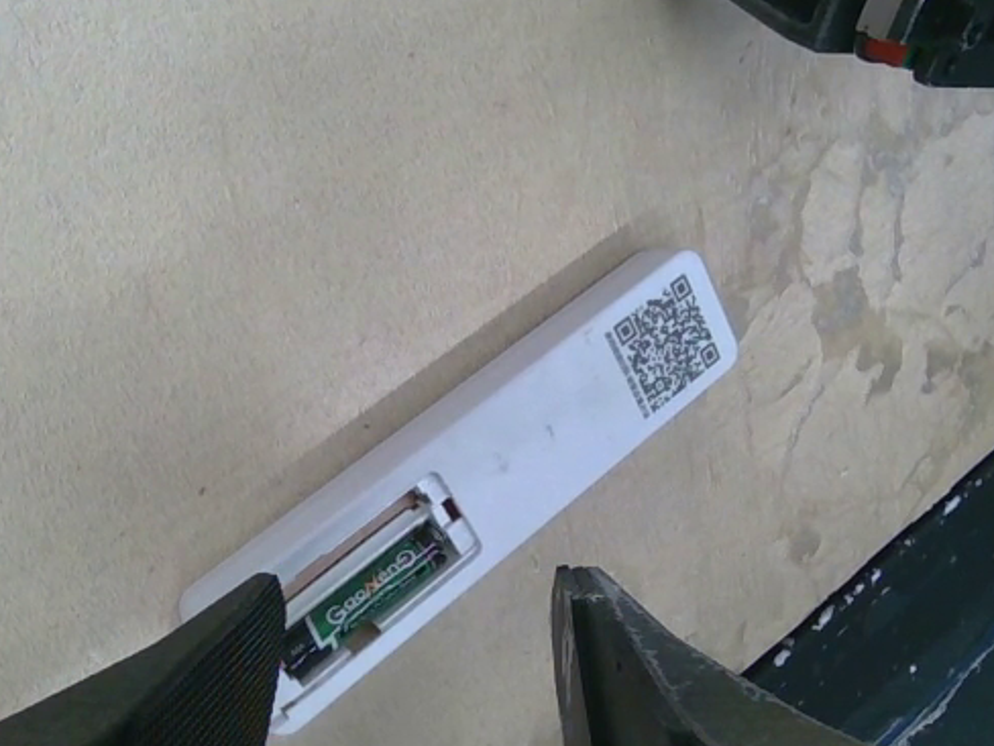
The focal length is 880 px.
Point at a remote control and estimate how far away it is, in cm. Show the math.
Position in the image: (557, 400)
Endpoints: (421, 415), (524, 541)
Size in the image = √((524 - 421)² + (541 - 415)²) = 163 px
Actual size ≈ 3.8 cm
Depth = focal length × actual size / size in the image = 880 × 3.8 / 163 = 20.5 cm
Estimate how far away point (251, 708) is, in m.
0.12
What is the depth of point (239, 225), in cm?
18.7
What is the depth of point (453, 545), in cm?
20.1
